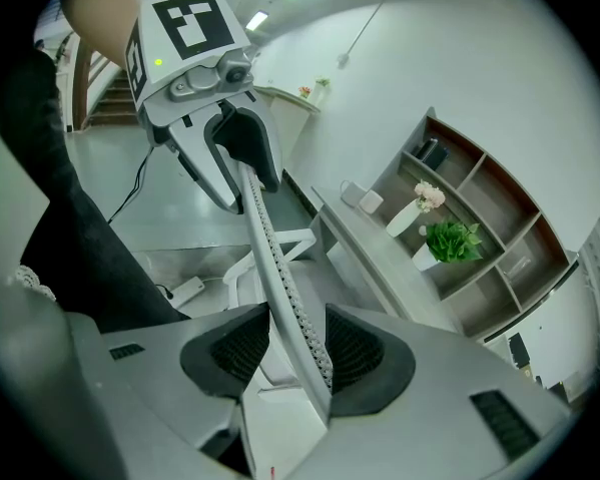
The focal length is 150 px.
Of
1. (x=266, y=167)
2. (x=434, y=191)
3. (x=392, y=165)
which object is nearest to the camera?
(x=266, y=167)

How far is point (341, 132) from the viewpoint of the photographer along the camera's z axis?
3.137ft

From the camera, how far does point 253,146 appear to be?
147mm

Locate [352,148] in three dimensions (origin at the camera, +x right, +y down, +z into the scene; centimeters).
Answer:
(36.3, -62.9, 91.1)

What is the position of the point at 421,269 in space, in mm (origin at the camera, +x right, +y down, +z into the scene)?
(535, 134, 560)

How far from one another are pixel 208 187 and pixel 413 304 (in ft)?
1.836

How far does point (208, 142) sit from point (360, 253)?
49.9 cm

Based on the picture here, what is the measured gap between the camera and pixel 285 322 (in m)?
0.099

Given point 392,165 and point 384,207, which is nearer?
point 392,165

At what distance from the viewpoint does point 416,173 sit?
0.593 m

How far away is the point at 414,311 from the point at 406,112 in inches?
39.23

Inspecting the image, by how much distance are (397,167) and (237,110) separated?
2.676ft

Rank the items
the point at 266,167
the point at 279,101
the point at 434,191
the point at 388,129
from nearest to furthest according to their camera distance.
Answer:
the point at 266,167 < the point at 434,191 < the point at 388,129 < the point at 279,101

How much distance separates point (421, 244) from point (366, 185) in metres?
0.476

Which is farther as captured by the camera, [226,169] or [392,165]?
[392,165]

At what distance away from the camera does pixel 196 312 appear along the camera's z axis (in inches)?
26.66

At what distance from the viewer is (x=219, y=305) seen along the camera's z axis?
0.766m

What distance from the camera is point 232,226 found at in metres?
0.843

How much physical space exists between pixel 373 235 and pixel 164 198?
3.790 feet

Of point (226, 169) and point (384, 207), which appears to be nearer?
point (226, 169)

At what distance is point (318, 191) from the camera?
589mm

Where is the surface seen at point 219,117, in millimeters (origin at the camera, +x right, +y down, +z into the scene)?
(-74, -111, 104)

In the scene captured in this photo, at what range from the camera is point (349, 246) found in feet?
1.737
